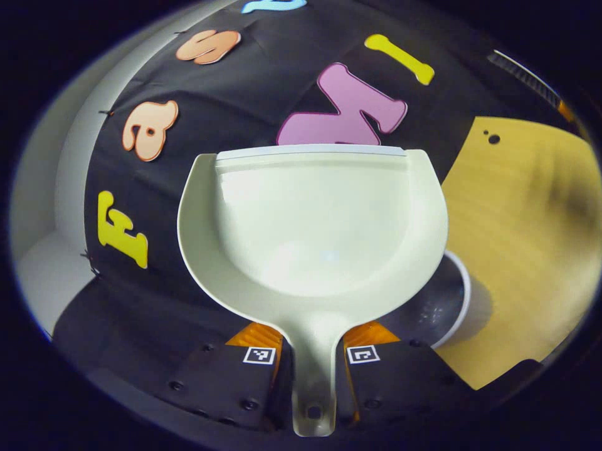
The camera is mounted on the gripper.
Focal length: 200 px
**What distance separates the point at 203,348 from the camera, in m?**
0.071 metres

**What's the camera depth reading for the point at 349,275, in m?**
0.125 metres

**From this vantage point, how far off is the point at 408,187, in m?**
0.130 metres

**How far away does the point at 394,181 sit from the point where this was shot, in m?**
0.131 metres

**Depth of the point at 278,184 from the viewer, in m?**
0.136 metres

